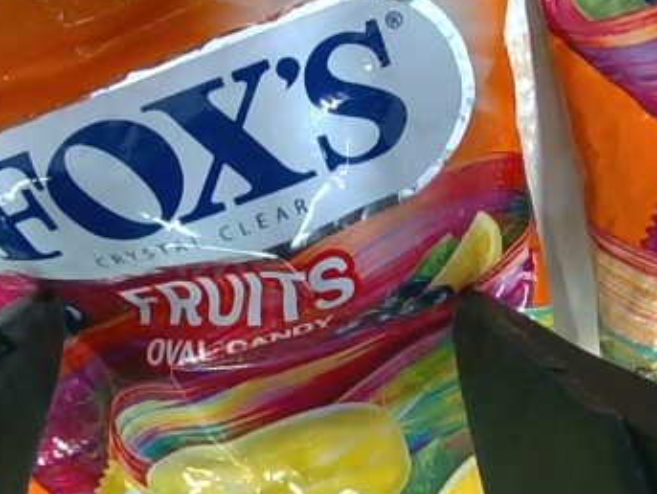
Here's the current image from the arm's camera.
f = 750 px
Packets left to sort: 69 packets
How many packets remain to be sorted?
There are 69 packets left to sort.
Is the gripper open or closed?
The gripper is open, with its two dark fingers held well apart.
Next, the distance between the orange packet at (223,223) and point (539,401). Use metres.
0.055 m
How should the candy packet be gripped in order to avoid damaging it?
Gently, without piercing the wrapper.
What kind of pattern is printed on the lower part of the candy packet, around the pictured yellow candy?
It bears a swirling pattern of multicoloured streaks.
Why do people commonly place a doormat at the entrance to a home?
A doormat allows people to wipe dirt and moisture from their shoes before entering.
